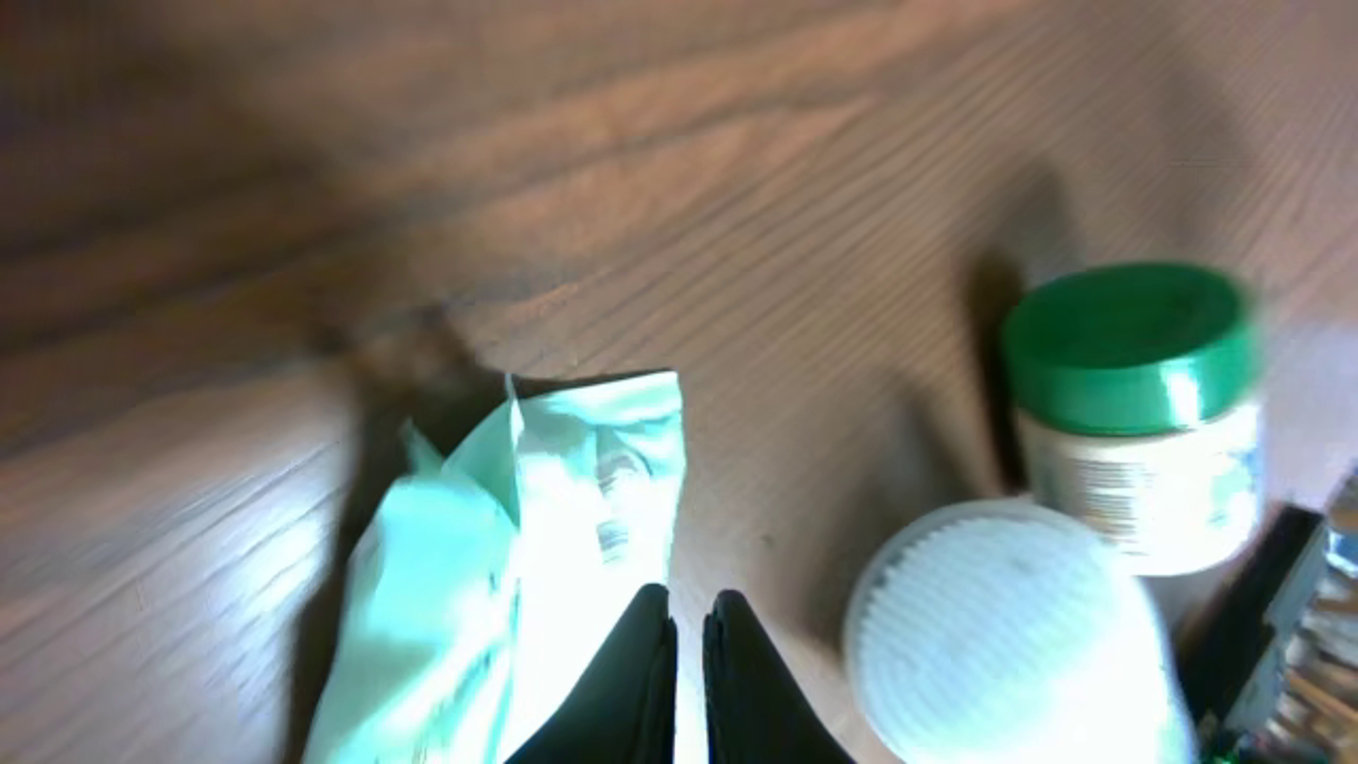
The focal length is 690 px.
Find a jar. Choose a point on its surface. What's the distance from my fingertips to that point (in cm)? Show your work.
Where the fingertips would meet: at (678, 627), depth ≈ 9.5 cm
Jar: at (1129, 338), depth ≈ 19.4 cm
Forward = object depth - fingertip depth = 19.4 - 9.5 = 9.9 cm
Right of the fingertips ≈ 12.7 cm
Down from the fingertips ≈ -4.6 cm
Total distance = √(forward² + right² + down²) = √(9.9² + 12.7² + (-4.6)²) = 16.7 cm
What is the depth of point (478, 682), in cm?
12.5
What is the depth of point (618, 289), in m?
0.150
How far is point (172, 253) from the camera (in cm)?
10.5
